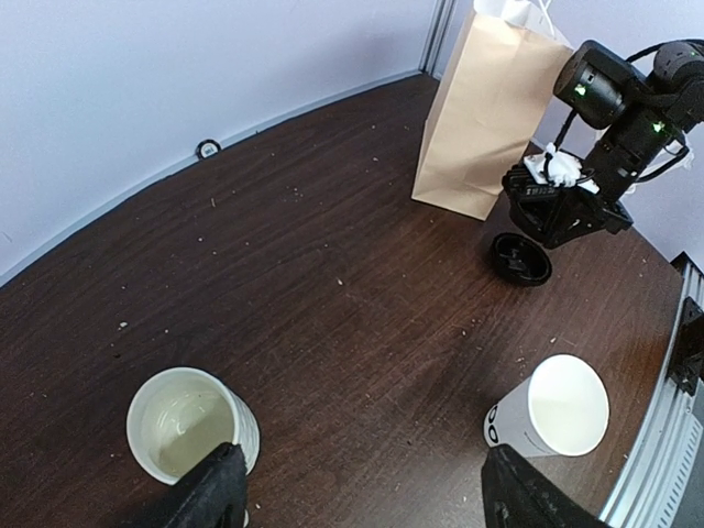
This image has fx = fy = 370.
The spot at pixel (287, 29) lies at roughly 47.2 cm from the camera.
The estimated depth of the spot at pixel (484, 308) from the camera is 42.6 cm.
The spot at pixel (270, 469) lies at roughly 30.0 cm from the camera.
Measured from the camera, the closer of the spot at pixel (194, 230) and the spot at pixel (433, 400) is the spot at pixel (433, 400).
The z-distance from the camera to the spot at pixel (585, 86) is 26.0 cm.
